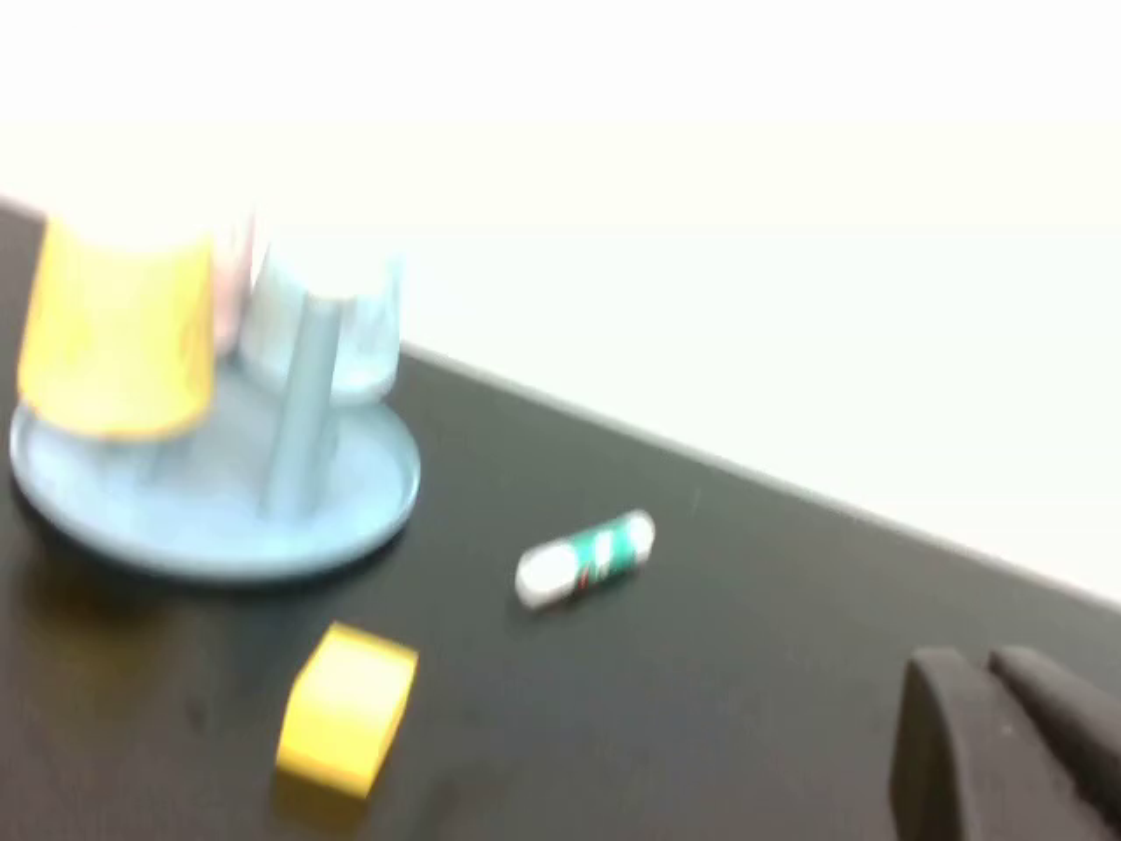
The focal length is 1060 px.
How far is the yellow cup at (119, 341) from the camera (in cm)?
39.8
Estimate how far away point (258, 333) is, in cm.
44.4
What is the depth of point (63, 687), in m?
0.358
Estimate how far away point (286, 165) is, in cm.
63.1
